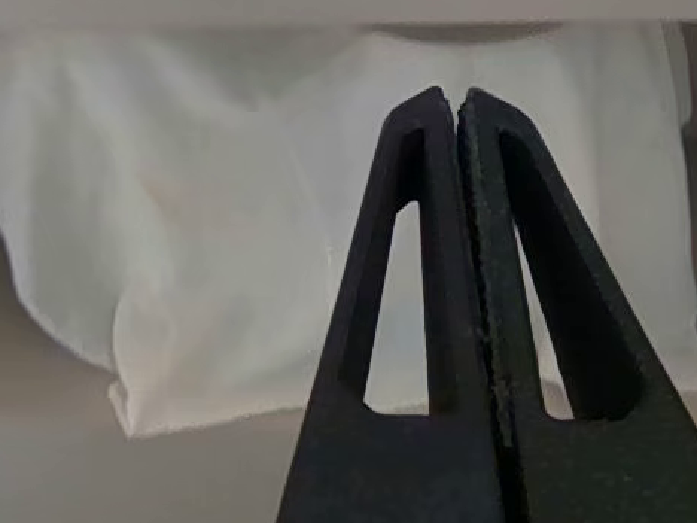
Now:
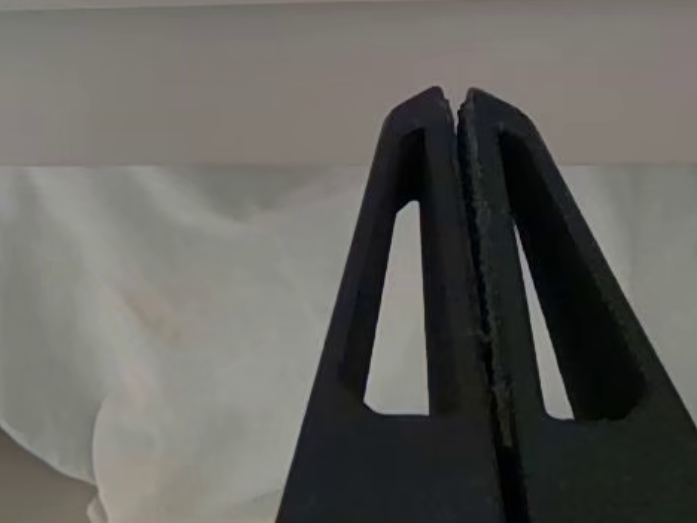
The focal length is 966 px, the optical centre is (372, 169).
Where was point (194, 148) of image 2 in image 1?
[220, 10]
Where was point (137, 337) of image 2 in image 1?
[157, 225]
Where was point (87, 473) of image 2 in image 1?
[108, 360]
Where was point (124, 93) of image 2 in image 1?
out of view
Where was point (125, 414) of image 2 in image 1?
[145, 300]
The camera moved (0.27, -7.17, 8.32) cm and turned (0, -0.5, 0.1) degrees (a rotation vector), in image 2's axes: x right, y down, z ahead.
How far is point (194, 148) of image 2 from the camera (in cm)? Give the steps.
Same point in image 1: (220, 10)
Lens distortion: small
Without the rotation = (220, 10) rotated by (0, 0.5, -0.1) degrees = (228, 10)
Shift in y = 10 - 148 = -138 px
Pixels from centre = 10 - 169 = -159 px
Depth = (focal length · move down - pixels from centre · move ahead) / shift = (966 · (-7.17) - (-159) · 8.32) / (-138) = (-6926.22 - (-1322.88)) / (-138) = -5603.34 / (-138) = 40.6 cm
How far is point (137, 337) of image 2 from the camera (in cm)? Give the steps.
Same point in image 1: (157, 225)
Lens distortion: small
Without the rotation = (157, 225) rotated by (0, 0.5, -0.1) degrees = (166, 225)
Shift in y = 225 - 337 = -112 px
Pixels from centre = 225 - 169 = 56 px
Depth = (focal length · move down - pixels from centre · move ahead) / shift = (966 · (-7.17) - 56 · 8.32) / (-112) = (-6926.22 - 465.92) / (-112) = -7392.14 / (-112) = 66.0 cm
